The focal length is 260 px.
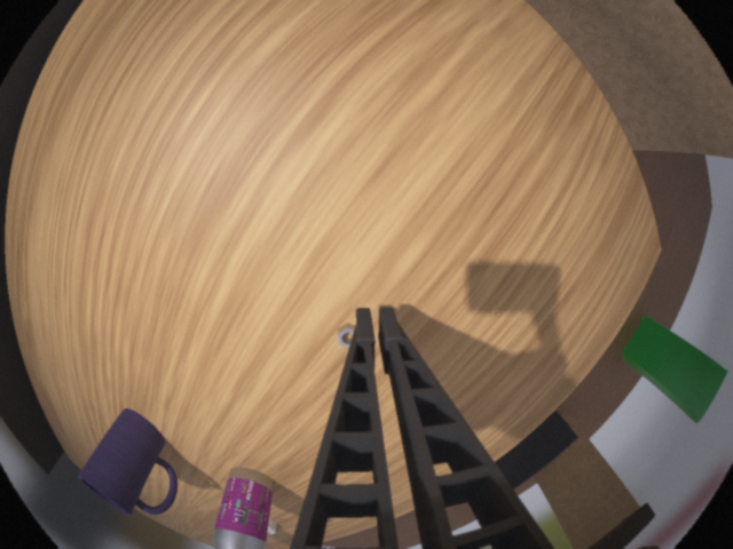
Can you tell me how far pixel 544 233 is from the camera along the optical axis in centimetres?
14.7

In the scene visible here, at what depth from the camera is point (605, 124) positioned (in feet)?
0.397

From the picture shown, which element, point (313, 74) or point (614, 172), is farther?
point (614, 172)

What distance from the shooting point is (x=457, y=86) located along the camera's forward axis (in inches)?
4.47

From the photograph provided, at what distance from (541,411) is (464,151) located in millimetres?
280

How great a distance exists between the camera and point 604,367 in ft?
5.216

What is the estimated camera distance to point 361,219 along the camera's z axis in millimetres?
135

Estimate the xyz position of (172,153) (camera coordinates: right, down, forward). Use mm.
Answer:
(-116, -72, 110)

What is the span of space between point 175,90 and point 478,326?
254 millimetres

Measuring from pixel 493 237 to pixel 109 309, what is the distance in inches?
11.68

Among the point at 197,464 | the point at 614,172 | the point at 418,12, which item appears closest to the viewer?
the point at 418,12

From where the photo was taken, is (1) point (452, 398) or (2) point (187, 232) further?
(1) point (452, 398)

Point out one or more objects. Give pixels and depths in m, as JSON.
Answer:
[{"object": "bottle", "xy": [244, 510], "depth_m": 0.153}, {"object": "nut", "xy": [341, 331], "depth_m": 0.148}, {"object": "mug", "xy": [148, 452], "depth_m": 0.151}]

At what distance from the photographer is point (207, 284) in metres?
0.138

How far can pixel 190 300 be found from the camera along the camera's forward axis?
0.140 m

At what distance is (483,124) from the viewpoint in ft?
0.399

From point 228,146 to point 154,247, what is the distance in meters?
0.083

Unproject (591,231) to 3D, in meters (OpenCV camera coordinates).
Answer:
(0.183, -0.035, 0.150)
